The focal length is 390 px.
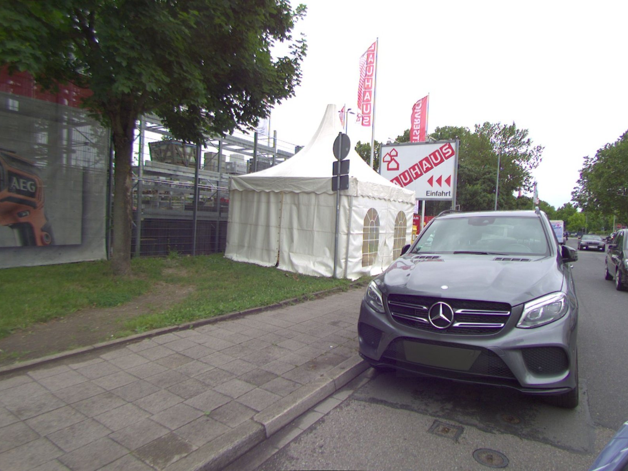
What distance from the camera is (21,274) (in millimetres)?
6990

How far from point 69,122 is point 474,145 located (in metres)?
64.3

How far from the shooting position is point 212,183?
470 inches

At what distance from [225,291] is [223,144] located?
8.53 metres

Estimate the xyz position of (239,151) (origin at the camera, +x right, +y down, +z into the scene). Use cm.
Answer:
(-286, -312, 1502)

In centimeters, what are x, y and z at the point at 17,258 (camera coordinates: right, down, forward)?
(-589, 43, 791)

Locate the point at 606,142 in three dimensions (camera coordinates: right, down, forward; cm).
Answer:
(5801, -1781, 7567)

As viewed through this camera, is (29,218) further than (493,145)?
No

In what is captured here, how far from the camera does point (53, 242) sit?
8.43 metres

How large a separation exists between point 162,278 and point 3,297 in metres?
2.81

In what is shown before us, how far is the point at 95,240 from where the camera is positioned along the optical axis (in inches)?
361

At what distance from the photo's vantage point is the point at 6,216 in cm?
769

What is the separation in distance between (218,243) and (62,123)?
5351 millimetres

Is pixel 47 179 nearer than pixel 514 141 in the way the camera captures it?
Yes

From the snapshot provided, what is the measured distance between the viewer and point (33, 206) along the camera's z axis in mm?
8074

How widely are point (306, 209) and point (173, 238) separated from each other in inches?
164

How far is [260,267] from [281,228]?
109 centimetres

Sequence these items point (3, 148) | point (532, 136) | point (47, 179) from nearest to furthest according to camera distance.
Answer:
1. point (3, 148)
2. point (47, 179)
3. point (532, 136)

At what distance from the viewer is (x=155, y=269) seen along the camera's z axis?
8730mm

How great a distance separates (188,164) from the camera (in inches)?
463

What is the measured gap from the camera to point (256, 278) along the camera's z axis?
8.06 metres

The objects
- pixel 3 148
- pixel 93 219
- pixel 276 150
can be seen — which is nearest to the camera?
pixel 3 148

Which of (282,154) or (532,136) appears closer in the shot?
(282,154)
